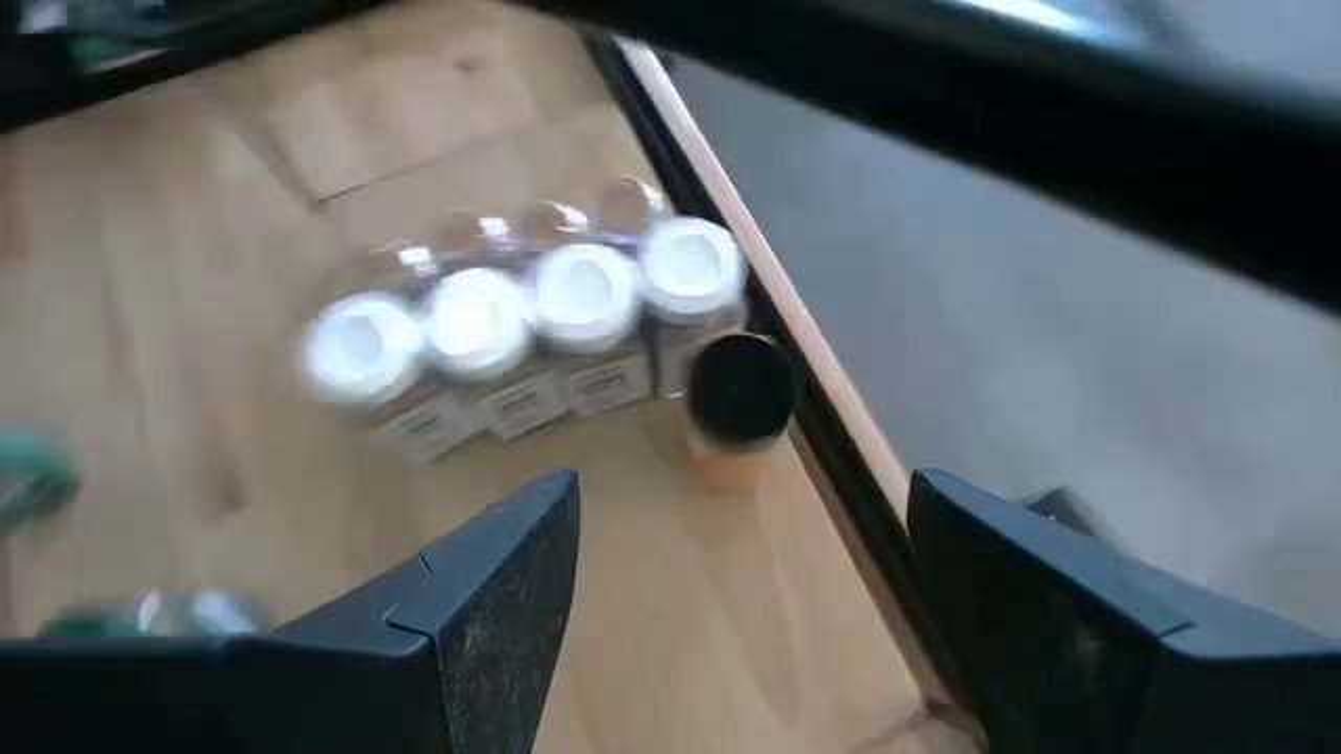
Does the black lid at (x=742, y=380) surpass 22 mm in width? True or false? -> True
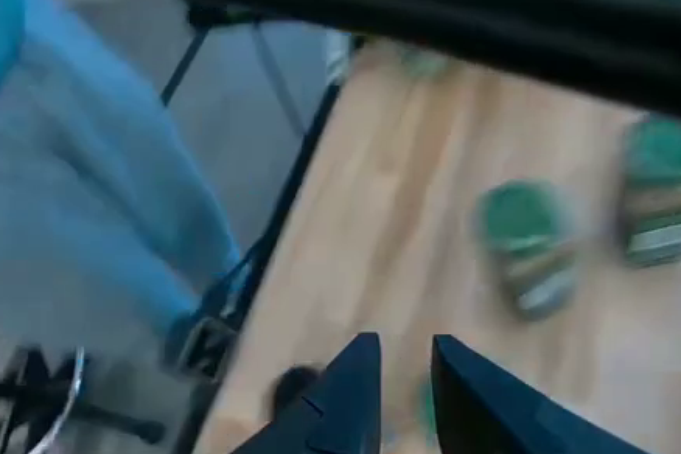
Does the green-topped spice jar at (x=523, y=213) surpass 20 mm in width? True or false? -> True
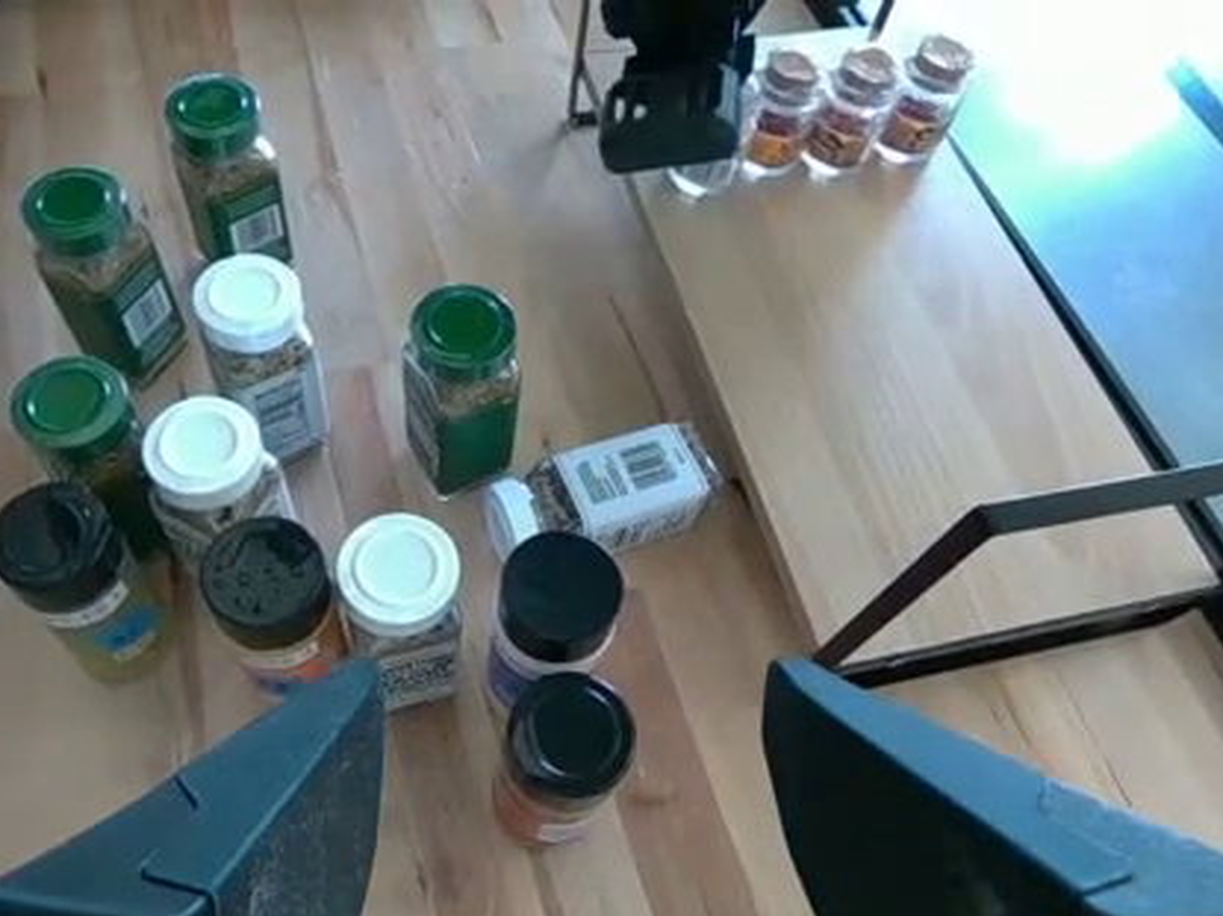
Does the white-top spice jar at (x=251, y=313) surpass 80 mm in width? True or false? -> False
